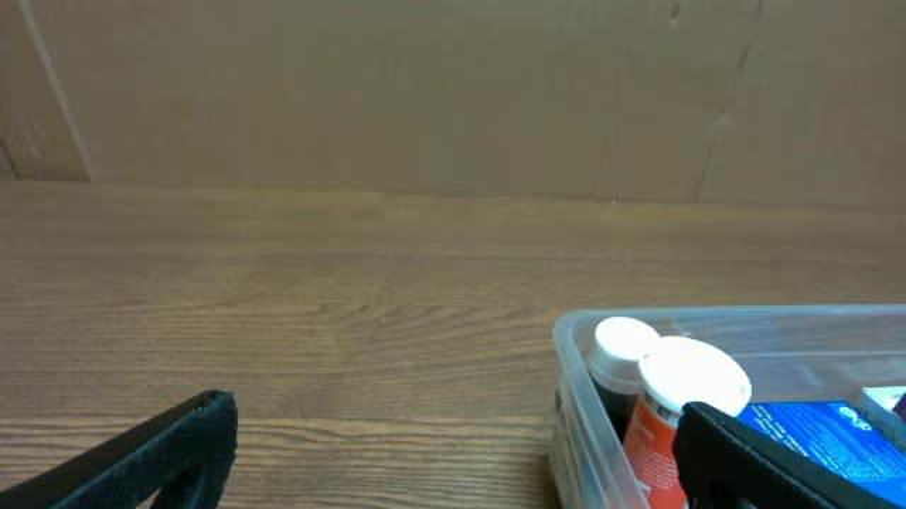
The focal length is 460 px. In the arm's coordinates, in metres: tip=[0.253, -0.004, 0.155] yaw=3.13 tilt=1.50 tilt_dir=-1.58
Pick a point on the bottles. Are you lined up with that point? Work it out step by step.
Bottles: pixel (691, 389)
Going straight down, the gripper lands: below the picture
Gap right in the picture ≈ 0.077 m
Gap up in the picture ≈ 0.039 m
Picture right, in the arm's axes = (cos(yaw), sin(yaw)) = (cos(3.13), sin(3.13)) = (-1.000, 0.012)
Picture up, in the arm's axes = (-sin(yaw), cos(yaw)) = (-0.012, -1.000)
Move = gap right · picture right + gap up · picture up = 0.077 · (-1.000, 0.012) + 0.039 · (-0.012, -1.000) = (-0.077, -0.038) m
Goal = tip + move = (0.253, -0.004) + (-0.077, -0.038) = (0.176, -0.042) m
Distance to move = √((-0.077)² + (-0.038)²) = 0.086 m
Lined up (within 0.02 m)? 0.086 ≥ 0.02, so no
